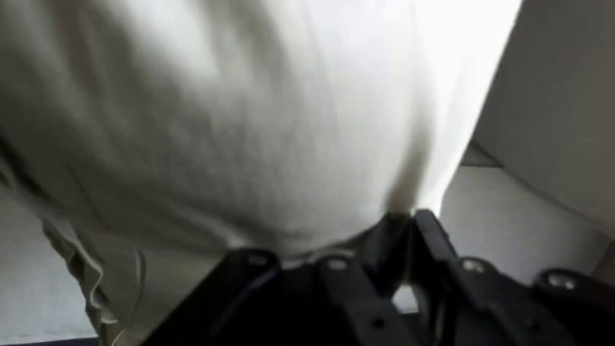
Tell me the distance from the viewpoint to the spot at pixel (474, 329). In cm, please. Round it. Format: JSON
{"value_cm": 11}
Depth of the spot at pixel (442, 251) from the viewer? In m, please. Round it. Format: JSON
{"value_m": 0.14}
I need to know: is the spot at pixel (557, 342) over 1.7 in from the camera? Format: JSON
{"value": true}
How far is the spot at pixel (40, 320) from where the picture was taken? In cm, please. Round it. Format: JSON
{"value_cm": 54}
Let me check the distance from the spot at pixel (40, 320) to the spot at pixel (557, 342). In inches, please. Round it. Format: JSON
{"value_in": 22}
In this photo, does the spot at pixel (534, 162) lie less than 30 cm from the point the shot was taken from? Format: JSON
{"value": false}
